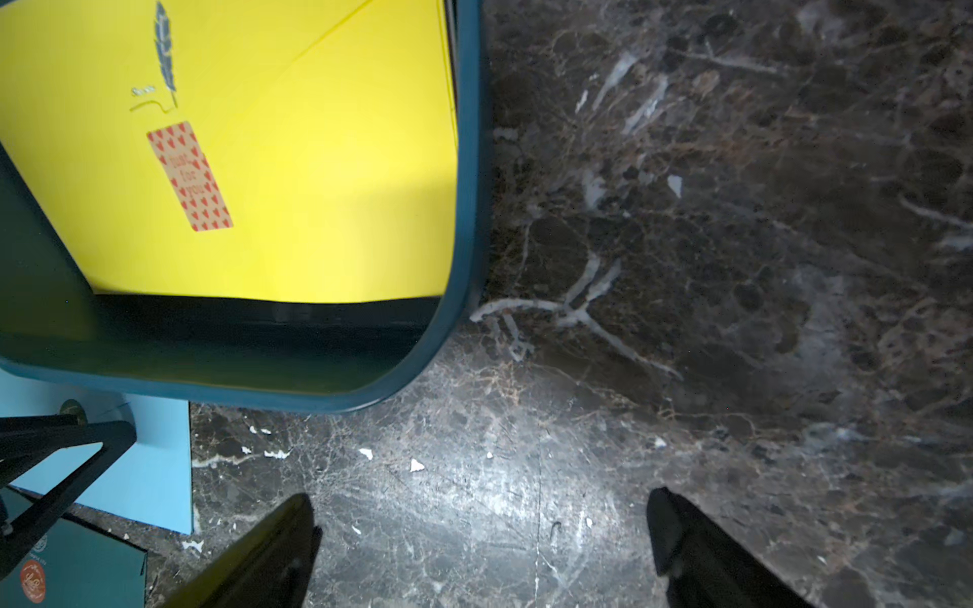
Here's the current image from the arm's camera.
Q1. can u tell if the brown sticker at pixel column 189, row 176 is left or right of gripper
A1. Left

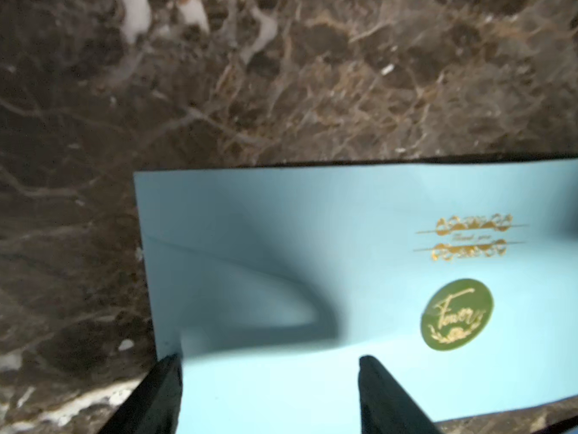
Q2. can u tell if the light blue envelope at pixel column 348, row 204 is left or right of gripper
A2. Right

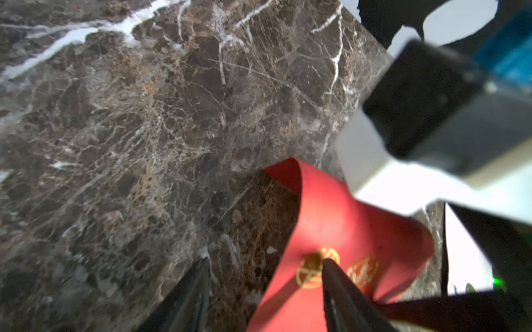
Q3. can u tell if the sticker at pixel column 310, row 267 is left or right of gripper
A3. Right

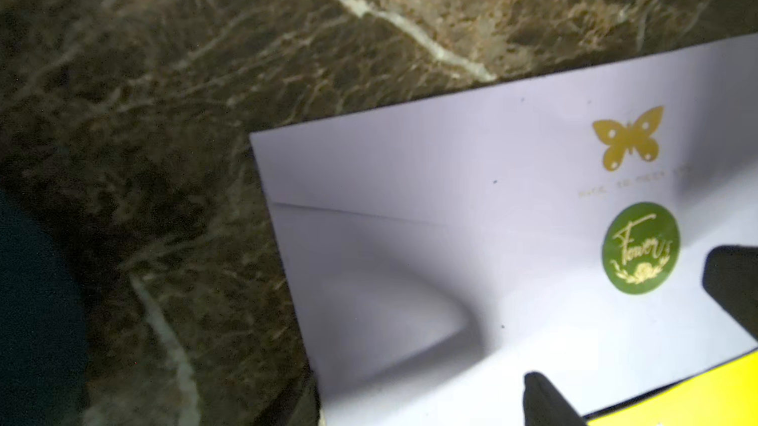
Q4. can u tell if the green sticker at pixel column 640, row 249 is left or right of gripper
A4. Right

